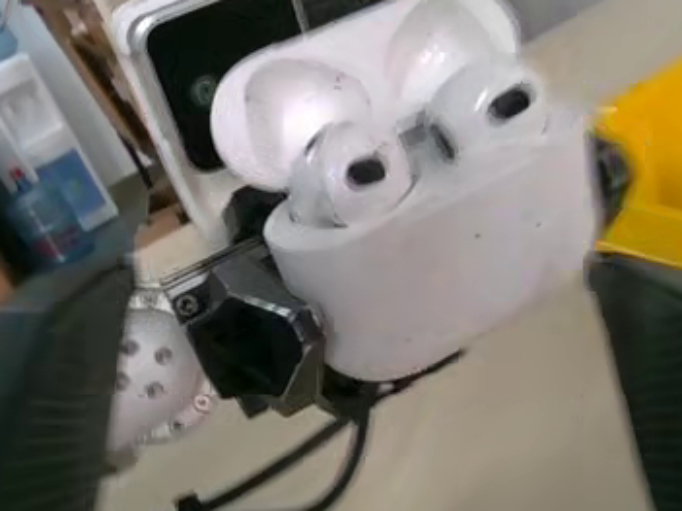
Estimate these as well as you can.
[INFO] pixel <329, 344> depth (from camera): 147 mm.
[INFO] pixel <673, 92> depth (from camera): 375 mm.
[INFO] depth to pixel <488, 286>: 128 mm.
[INFO] pixel <32, 414> range from camera: 68 mm.
[INFO] depth at pixel <111, 300>: 94 mm.
[INFO] excess range of pixel <146, 436> relative to pixel <138, 49>: 63 mm.
